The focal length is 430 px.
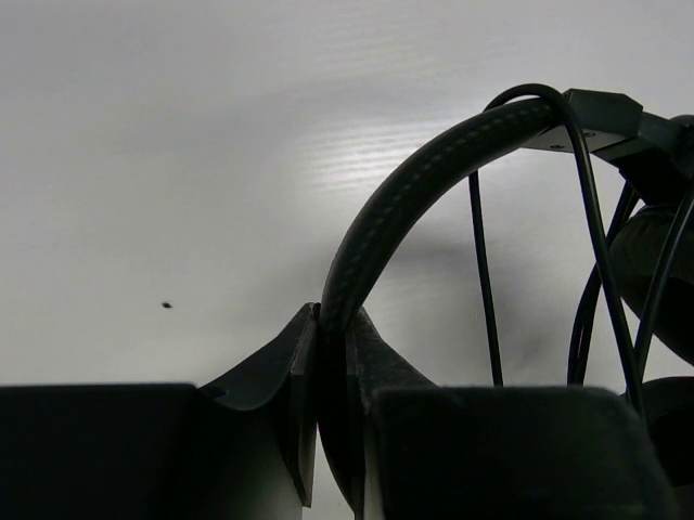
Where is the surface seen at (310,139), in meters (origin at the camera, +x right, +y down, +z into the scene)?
(-0.022, -0.070, 0.233)

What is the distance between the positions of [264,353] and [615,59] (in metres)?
0.279

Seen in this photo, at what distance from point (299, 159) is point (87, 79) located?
0.119 m

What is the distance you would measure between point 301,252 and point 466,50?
0.151 meters

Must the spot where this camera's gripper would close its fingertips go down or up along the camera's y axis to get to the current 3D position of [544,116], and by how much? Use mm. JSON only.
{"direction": "up", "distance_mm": 57}

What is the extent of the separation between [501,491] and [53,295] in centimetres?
25.0

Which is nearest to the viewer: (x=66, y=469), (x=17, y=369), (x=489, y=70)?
(x=66, y=469)

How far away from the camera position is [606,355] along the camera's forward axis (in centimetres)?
24.9

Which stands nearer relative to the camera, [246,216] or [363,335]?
[363,335]

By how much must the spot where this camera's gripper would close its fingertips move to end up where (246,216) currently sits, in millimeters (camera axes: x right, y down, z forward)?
(-50, -43, 80)

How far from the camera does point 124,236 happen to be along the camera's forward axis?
0.222 meters

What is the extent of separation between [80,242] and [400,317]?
6.89 inches

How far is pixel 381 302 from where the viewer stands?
23.6 centimetres

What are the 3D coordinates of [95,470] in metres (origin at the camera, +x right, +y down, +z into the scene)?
(-0.019, 0.015, 0.031)

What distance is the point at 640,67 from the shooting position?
0.255 m

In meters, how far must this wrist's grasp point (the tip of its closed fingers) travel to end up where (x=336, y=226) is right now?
0.093

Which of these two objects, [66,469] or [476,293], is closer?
[66,469]

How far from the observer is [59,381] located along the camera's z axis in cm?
21.8

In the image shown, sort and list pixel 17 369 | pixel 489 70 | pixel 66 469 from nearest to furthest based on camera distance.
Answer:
pixel 66 469, pixel 17 369, pixel 489 70

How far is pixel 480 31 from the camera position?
0.245m

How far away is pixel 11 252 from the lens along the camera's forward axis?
0.710ft

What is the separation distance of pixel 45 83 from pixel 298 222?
0.150 m

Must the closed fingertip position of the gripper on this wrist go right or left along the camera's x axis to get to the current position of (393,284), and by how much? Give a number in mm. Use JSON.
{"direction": "right", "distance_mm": 30}

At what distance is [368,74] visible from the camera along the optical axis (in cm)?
23.7

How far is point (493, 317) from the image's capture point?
0.791 ft

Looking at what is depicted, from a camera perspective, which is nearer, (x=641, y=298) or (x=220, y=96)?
(x=641, y=298)

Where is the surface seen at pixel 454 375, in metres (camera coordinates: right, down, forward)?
(0.059, 0.062, 0.240)
